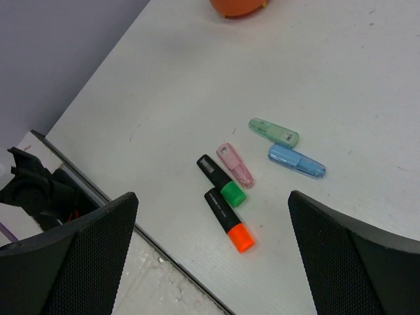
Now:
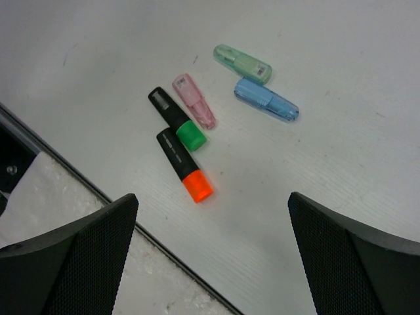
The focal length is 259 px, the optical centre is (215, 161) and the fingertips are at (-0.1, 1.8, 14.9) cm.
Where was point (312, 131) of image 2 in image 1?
[340, 186]
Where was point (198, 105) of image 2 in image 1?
[238, 168]
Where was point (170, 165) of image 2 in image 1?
[216, 220]
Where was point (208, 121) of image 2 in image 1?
[247, 180]
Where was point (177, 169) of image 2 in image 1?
[222, 223]
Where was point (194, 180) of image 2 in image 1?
[237, 232]
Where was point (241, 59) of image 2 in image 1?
[271, 128]
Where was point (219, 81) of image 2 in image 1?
[255, 147]
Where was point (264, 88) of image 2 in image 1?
[293, 151]
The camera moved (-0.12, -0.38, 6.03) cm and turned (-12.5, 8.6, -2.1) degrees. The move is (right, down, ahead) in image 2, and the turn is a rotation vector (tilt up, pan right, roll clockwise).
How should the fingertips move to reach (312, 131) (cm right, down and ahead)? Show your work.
Match in image 1: (340, 186)
Lens distortion: small
With the camera's turn undone = (340, 186) rotated by (12.5, -8.6, 2.1) degrees = (295, 133)
Disparity in x = 295 - 312 = -17 px
Pixels from centre = 295 - 215 = 80 px
Depth = (focal length · move right - pixels from centre · move ahead) / disparity = (259 · (-0.12) - 80 · 6.03) / (-17) = (-31.08 - 482.4) / (-17) = -513.48 / (-17) = 30.2 cm
Right of the camera = (x - centre x) · depth / focal length = (312 - 215) · 30.2 / 259 = 11.3 cm
Down from the camera = (y - centre y) · depth / focal length = (131 - 161) · 30.2 / 259 = -3.5 cm
From the fingertips = (right, down, depth) - fingertips = (11.3, -3.5, 30.2) - (-0.1, 1.8, 14.9) = (11.4, -5.3, 15.3) cm
Between the fingers? no
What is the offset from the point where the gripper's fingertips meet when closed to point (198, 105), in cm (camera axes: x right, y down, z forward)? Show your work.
Match in image 1: (238, 168)
Lens distortion: small
With the camera's turn undone = (238, 168) rotated by (12.5, -8.6, 2.1) degrees = (200, 111)
Disparity in y = 111 - 105 = 6 px, too small to triangulate
Depth ≈ 33.0 cm
Right of the camera = (x - centre x) · depth / focal length = (198 - 215) · 33.0 / 259 = -2.2 cm
Down from the camera = (y - centre y) · depth / focal length = (105 - 161) · 33.0 / 259 = -7.1 cm
From the fingertips = (right, down, depth) - fingertips = (-2.2, -7.1, 33.0) - (-0.1, 1.8, 14.9) = (-2.1, -8.9, 18.1) cm
Between the fingers? no
